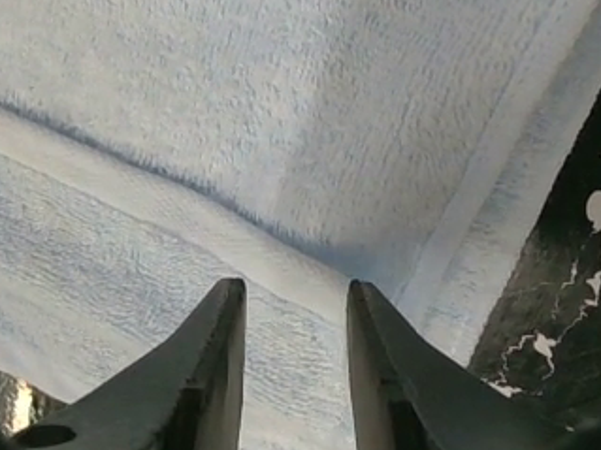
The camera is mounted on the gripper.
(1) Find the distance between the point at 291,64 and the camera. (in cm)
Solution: Maybe 16.7cm.
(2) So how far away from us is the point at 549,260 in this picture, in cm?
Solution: It's roughly 16.4cm from the lens.
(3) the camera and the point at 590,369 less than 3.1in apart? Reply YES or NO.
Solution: NO
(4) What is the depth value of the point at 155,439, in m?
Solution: 0.072m, roughly.
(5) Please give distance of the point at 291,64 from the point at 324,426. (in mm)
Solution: Around 101mm.
